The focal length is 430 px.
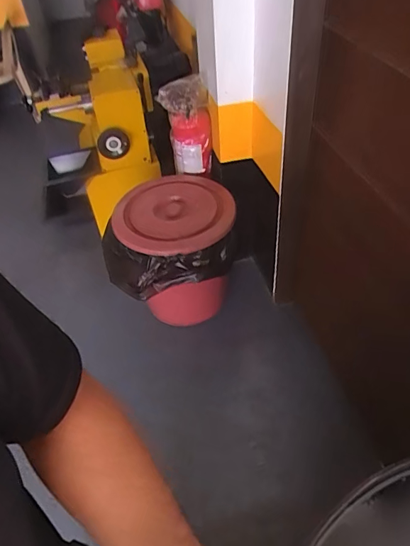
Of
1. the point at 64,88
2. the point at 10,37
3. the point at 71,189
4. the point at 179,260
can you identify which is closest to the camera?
the point at 179,260

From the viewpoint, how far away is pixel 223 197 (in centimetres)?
167.3

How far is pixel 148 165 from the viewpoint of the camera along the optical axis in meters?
2.002

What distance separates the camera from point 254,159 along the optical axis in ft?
5.298

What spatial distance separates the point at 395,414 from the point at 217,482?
2.199ft

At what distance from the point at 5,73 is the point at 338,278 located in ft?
7.066

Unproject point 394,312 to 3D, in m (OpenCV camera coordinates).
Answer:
(0.661, 0.138, 1.506)

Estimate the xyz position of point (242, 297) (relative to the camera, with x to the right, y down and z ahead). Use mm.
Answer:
(174, 115, 2015)

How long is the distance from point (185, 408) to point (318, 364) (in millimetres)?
567

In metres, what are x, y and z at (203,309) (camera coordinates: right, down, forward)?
(-0.005, 0.156, 1.838)

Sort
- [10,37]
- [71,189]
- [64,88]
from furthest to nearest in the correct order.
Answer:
1. [10,37]
2. [71,189]
3. [64,88]

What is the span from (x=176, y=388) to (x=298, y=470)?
61.4cm

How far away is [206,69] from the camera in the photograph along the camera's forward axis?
4.632 ft

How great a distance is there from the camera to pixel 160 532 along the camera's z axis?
1.106ft

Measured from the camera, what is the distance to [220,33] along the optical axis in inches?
59.76

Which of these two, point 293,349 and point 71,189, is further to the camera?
point 71,189

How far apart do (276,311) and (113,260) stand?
2.553 ft

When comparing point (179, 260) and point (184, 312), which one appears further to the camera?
point (184, 312)

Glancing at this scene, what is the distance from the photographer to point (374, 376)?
1529 millimetres

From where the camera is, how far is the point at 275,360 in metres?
1.751

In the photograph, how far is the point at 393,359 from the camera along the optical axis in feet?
4.894

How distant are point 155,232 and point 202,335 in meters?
0.675

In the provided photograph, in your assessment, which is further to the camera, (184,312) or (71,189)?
(71,189)
